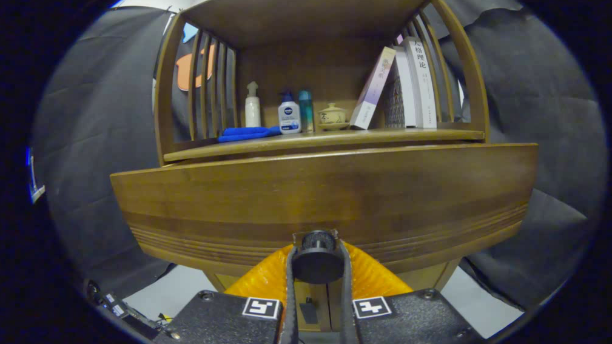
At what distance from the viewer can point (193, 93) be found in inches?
13.23

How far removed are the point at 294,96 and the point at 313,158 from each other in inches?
19.41

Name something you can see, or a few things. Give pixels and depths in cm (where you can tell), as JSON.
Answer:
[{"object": "blue cloth", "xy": [248, 133], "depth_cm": 46.2}, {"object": "small lidded pot", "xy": [332, 115], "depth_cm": 48.9}, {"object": "bench", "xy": [322, 138]}, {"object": "drawer knob", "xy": [317, 255]}]

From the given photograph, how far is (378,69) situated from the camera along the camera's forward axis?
1.163 ft

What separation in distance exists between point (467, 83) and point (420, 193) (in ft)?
0.883

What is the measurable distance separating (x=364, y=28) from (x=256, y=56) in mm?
366

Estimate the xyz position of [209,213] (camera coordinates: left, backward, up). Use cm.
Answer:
(8.9, -16.0, -4.3)

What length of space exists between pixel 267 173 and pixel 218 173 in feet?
0.143

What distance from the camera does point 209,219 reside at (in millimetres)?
162

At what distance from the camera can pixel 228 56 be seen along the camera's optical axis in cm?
49.4

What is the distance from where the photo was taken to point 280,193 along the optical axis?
151 millimetres

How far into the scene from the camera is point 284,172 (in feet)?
0.483

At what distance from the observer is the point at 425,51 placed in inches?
11.88

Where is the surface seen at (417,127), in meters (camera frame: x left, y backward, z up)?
(-0.253, -0.382, 0.118)

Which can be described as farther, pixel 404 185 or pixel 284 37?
pixel 284 37

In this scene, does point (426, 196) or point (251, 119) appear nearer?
point (426, 196)

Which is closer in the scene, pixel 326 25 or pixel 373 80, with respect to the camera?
pixel 373 80

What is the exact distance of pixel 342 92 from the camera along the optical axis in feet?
1.787
